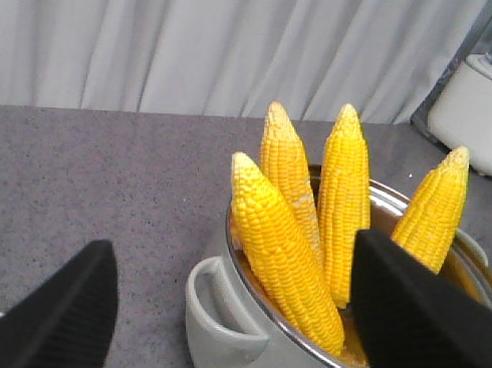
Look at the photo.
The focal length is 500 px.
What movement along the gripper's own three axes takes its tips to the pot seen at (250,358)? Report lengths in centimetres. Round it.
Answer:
1 cm right; 19 cm down; 16 cm forward
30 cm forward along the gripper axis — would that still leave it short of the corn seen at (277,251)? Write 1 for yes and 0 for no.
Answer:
0
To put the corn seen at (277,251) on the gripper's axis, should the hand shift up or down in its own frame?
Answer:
down
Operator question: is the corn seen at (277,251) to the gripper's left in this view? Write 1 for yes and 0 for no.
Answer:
0
